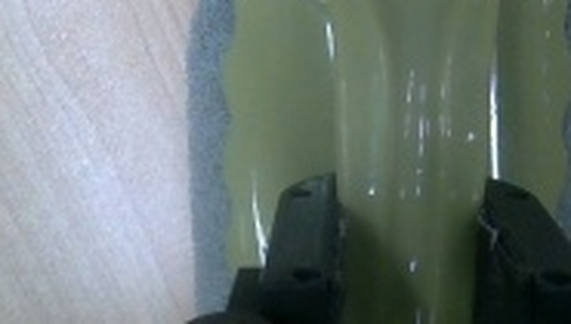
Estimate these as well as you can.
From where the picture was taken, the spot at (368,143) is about 9.3 cm away.
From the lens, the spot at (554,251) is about 7.9 cm away.
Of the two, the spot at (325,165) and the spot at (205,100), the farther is the spot at (205,100).
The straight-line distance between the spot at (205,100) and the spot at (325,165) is 6.3 cm.
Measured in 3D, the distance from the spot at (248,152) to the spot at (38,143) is 7.2 cm.
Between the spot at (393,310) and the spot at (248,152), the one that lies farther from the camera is the spot at (248,152).
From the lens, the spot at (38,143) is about 16.3 cm away.
